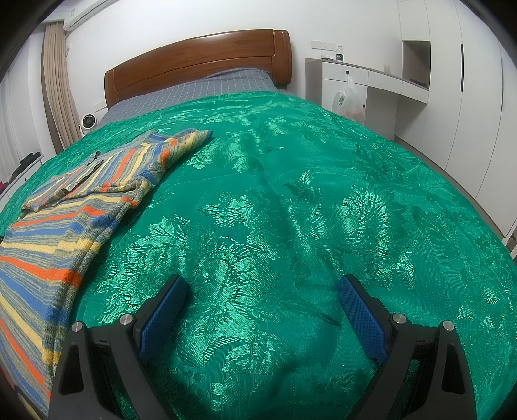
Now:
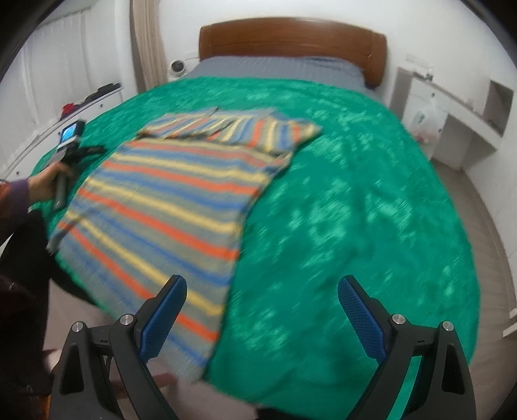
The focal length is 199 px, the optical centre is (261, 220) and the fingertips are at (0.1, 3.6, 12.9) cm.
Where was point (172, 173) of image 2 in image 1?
[25, 259]
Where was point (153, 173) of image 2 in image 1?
[14, 262]
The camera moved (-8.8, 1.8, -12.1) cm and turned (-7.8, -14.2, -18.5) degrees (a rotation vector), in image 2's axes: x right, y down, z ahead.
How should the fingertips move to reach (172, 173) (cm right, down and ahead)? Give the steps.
Match in image 1: (25, 259)
Lens distortion: too large to triangulate
Depth by eye ≈ 27.1 cm
Right of the camera ≈ -13.3 cm
Down from the camera ≈ -7.0 cm
Offset = (right, down, depth) − fingertips = (-13.3, -7.0, 27.1) − (0.1, 3.6, 12.9) = (-13.4, -10.6, 14.2) cm
Between the fingers? no
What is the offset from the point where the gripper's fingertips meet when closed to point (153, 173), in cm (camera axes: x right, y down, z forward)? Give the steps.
Match in image 1: (14, 262)
Lens distortion: too large to triangulate
Depth by eye ≈ 27.6 cm
Right of the camera ≈ -17.0 cm
Down from the camera ≈ -7.5 cm
Offset = (right, down, depth) − fingertips = (-17.0, -7.5, 27.6) − (0.1, 3.6, 12.9) = (-17.1, -11.1, 14.7) cm
Between the fingers? no
